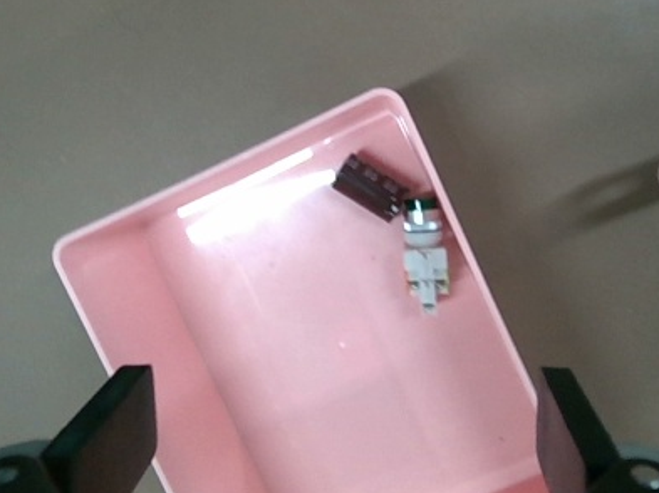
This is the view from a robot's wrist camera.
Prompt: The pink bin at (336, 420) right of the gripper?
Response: no

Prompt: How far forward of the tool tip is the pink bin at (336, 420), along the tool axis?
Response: Looks like 32.6 centimetres.

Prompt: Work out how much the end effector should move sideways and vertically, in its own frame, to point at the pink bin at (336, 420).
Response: Go 3.0 centimetres to the left and 16.9 centimetres down.

